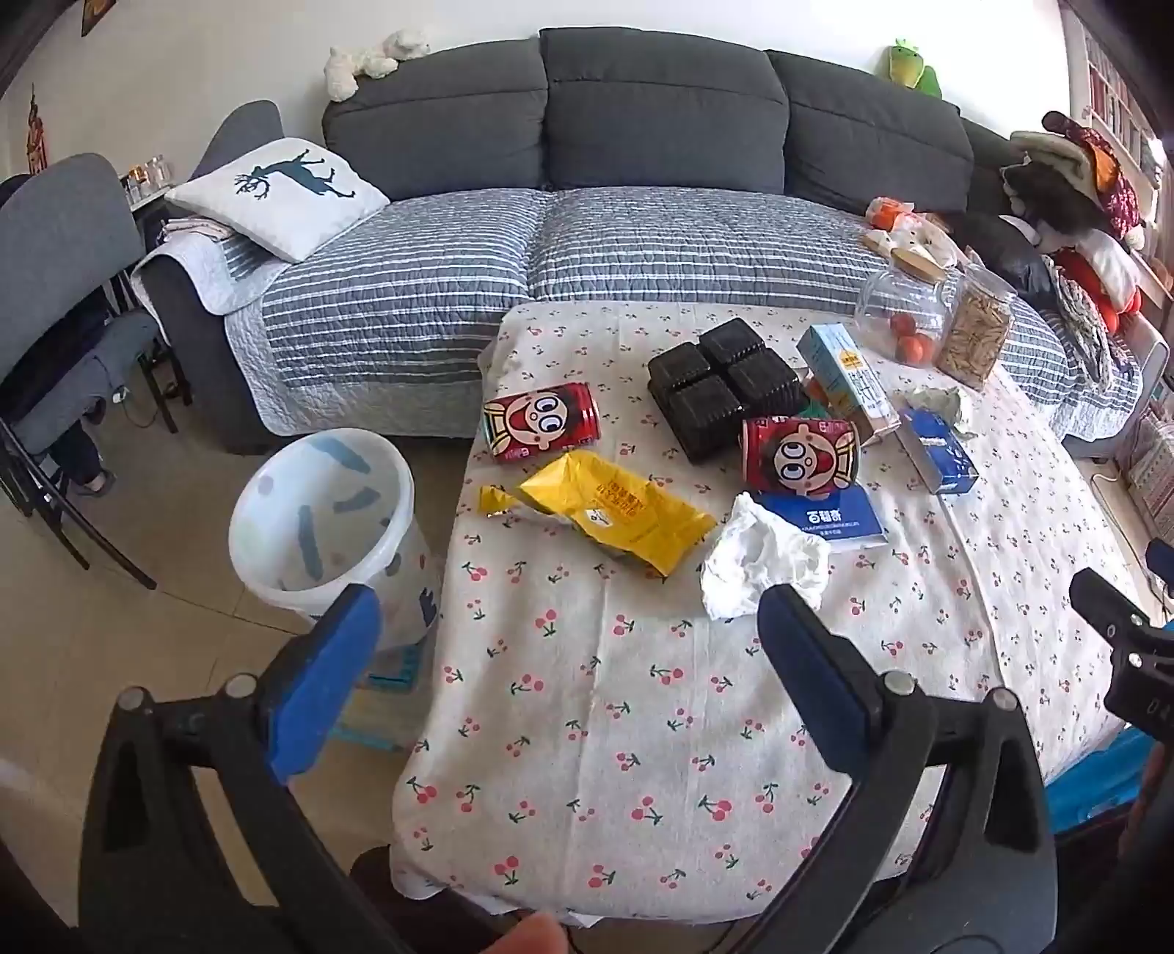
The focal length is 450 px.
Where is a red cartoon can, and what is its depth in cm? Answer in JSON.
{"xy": [540, 421], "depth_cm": 33.2}
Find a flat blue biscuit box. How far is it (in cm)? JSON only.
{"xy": [836, 522], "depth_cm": 27.7}
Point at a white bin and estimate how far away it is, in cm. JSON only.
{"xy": [323, 514], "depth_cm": 45.5}
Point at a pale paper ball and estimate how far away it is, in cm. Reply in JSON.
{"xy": [938, 403], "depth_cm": 34.8}
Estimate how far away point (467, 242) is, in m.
0.60
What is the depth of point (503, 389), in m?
0.44
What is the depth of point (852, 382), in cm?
33.7
